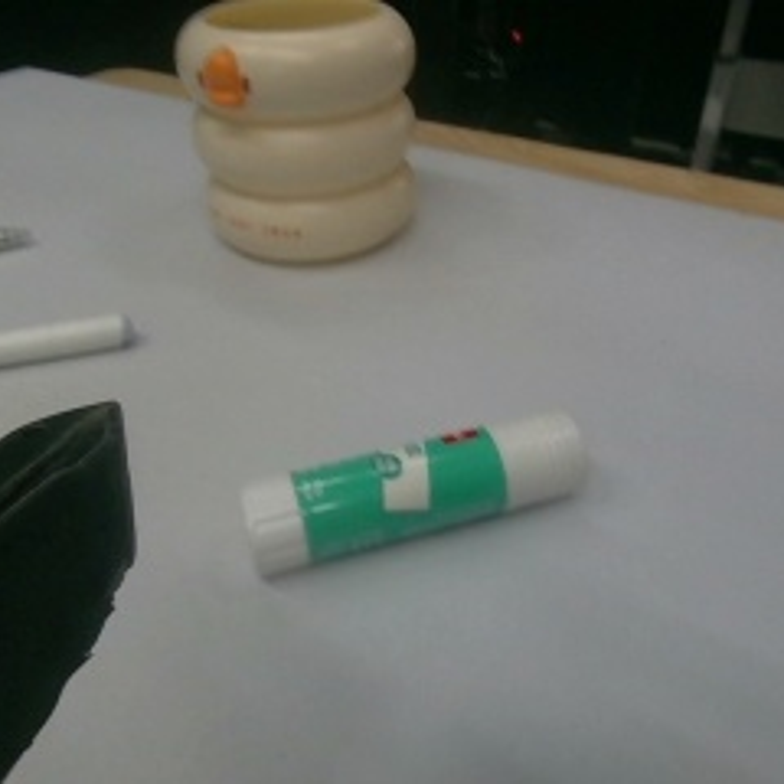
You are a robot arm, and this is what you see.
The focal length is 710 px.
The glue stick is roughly 2.3 centimeters across.
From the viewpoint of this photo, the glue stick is 18.4 centimeters away.
